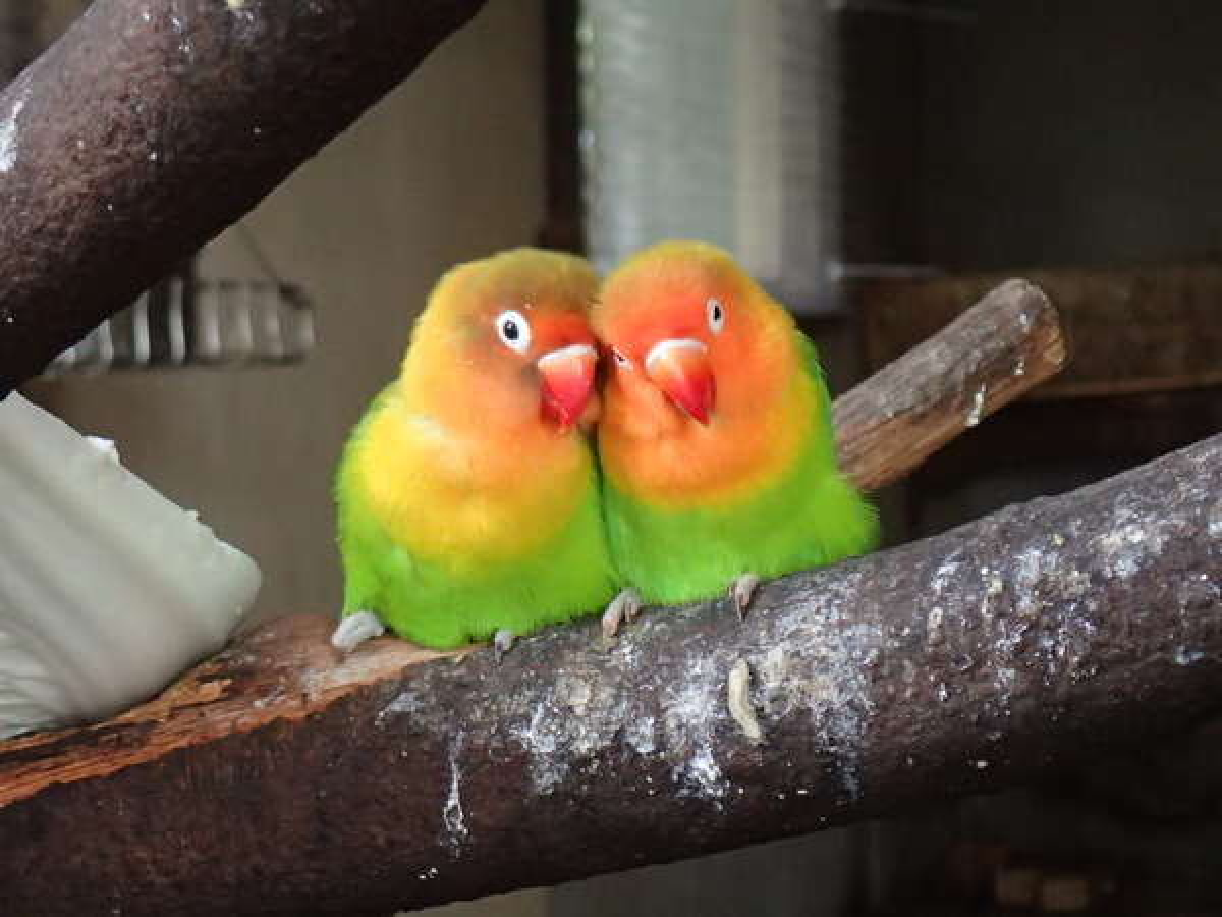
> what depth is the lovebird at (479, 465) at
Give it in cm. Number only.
55
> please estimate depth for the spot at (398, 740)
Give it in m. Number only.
0.52
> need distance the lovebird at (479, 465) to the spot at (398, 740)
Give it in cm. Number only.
7
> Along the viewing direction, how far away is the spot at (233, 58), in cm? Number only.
42
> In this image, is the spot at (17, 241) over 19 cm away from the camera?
yes
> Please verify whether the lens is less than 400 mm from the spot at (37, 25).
no
